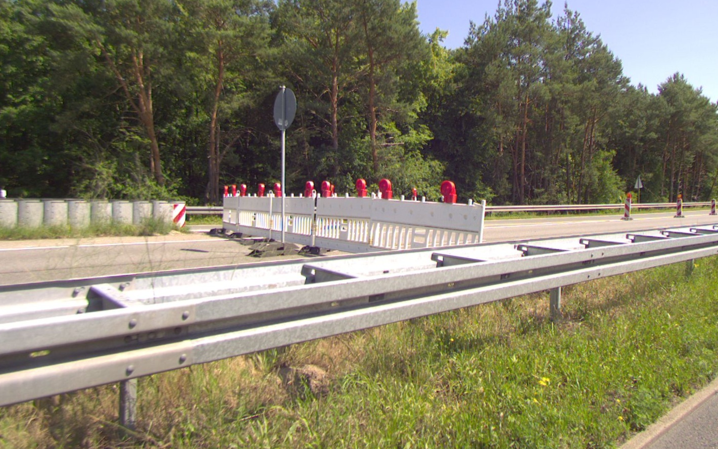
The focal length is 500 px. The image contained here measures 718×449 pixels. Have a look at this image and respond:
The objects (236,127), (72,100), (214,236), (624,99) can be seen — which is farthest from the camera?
(624,99)

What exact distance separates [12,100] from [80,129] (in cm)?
425

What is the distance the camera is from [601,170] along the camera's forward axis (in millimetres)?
45327

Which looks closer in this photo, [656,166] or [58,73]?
[58,73]

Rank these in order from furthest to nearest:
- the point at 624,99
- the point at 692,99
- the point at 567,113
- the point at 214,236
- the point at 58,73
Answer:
the point at 692,99 → the point at 624,99 → the point at 567,113 → the point at 58,73 → the point at 214,236

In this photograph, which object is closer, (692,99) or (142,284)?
(142,284)

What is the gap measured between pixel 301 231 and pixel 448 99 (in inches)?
1187

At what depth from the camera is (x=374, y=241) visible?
7903 mm

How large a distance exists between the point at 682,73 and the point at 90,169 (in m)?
64.7

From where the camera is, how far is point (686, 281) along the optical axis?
20.6 feet

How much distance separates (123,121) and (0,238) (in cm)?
1950

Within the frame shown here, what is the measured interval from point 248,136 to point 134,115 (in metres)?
7.49

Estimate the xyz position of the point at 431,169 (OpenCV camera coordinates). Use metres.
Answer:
(4.94, -3.65, 33.94)

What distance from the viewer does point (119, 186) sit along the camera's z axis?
24569 millimetres

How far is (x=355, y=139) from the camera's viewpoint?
3190 centimetres

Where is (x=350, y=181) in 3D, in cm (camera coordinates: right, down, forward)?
(-45, -247, 2987)

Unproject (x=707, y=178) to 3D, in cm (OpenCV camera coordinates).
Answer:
(5123, -654, 7163)

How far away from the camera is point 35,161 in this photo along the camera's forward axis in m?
28.0

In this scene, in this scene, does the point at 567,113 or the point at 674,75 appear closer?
the point at 567,113

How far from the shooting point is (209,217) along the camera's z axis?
72.9ft

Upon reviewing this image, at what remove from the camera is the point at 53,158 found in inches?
1124

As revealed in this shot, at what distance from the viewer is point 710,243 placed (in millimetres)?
7045

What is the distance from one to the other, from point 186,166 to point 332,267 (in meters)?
34.0
